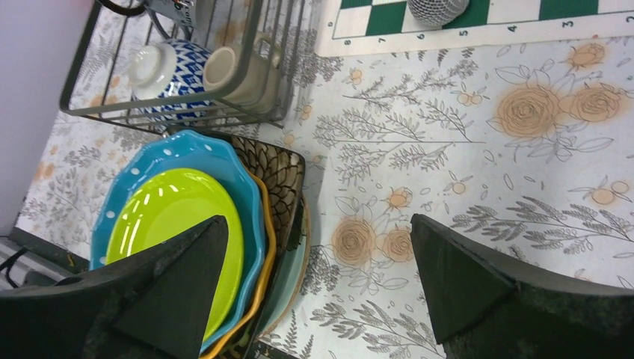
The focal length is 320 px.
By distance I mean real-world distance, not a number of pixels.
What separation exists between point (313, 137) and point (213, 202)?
0.120 metres

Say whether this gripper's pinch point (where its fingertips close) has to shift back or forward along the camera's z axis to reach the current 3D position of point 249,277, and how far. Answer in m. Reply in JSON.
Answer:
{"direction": "forward", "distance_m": 0.085}

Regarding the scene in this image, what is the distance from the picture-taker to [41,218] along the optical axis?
20.72 inches

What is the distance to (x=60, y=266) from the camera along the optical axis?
0.473 meters

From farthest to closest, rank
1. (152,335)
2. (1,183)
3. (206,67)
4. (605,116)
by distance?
1. (1,183)
2. (206,67)
3. (605,116)
4. (152,335)

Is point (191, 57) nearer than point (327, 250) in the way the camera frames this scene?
No

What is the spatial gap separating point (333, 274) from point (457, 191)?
0.409 ft

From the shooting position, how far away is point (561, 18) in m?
0.250

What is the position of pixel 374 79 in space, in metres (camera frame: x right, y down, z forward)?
(0.053, -0.100, 0.312)

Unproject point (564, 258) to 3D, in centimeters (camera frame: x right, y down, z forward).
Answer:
(16.4, 5.0, 21.5)

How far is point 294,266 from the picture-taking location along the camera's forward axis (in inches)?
10.82

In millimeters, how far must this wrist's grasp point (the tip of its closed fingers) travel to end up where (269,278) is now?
136

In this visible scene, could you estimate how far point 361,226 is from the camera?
0.283m

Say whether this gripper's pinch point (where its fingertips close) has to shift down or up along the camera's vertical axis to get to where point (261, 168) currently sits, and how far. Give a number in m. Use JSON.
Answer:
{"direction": "up", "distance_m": 0.032}

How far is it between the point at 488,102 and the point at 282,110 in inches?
7.92

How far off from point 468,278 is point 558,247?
6.87 inches

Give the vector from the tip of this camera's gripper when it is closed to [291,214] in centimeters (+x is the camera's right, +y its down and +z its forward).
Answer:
(-2.4, 0.8, 12.5)

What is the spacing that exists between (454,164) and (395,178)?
0.049m

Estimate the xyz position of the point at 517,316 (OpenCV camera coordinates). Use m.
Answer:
(0.042, 0.029, 0.069)

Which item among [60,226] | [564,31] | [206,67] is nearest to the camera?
[564,31]

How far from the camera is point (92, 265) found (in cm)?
30.6

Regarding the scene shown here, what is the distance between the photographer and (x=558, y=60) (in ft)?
0.803

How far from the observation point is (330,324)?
0.274 meters

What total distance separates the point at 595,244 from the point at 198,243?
0.798ft

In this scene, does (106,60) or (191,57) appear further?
(106,60)

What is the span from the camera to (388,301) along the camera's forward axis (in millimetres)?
258
